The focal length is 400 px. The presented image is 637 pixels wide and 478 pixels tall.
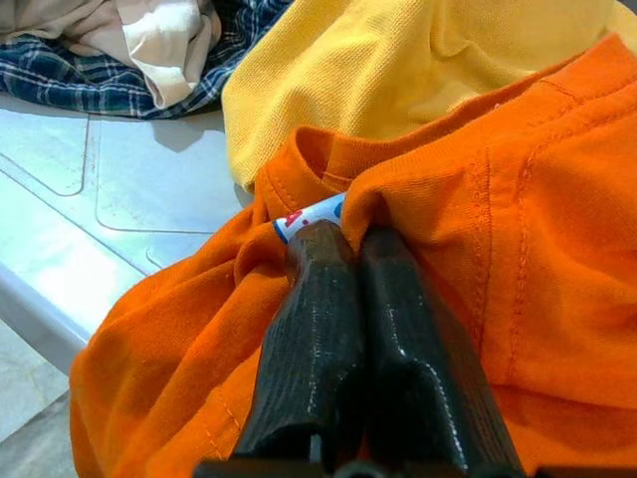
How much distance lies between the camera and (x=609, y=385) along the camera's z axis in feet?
0.26

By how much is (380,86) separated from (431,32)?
3.5cm

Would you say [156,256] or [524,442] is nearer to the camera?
[524,442]

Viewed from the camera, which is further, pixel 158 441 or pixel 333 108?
pixel 333 108

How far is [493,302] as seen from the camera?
83mm

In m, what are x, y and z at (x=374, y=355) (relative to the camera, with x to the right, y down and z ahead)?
(0.009, 0.018, 0.061)

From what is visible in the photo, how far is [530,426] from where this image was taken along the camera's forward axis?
85mm

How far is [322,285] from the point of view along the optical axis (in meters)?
0.07

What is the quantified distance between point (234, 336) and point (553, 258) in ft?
0.23

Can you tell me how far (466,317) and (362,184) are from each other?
36mm

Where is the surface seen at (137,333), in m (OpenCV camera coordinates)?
(-0.044, 0.024, 0.097)

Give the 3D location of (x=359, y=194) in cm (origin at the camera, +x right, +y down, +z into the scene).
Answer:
(0.9, -0.9, 8.9)

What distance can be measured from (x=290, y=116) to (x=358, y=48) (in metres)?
0.03

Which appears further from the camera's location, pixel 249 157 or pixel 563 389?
pixel 249 157

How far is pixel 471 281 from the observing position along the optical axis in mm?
84

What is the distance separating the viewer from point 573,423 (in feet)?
0.27

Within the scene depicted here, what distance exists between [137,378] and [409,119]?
0.414 ft

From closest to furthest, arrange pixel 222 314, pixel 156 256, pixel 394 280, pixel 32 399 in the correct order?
pixel 394 280 → pixel 222 314 → pixel 156 256 → pixel 32 399

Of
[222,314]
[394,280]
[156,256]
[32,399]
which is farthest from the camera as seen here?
[32,399]

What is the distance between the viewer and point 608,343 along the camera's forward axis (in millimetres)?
81

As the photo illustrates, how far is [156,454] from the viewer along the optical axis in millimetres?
83

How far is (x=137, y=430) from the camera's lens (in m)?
0.09

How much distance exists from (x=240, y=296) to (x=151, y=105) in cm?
12.7
